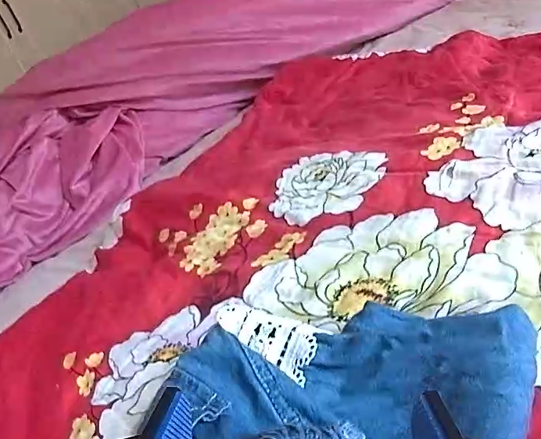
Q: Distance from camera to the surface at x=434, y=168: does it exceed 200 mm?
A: Yes
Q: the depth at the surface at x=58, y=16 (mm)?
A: 2241 mm
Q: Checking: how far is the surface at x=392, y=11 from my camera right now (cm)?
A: 90.2 cm
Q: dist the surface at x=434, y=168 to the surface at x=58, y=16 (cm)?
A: 249.9 cm
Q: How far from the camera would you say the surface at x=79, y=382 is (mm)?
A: 362 mm
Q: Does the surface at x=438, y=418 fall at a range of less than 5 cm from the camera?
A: No
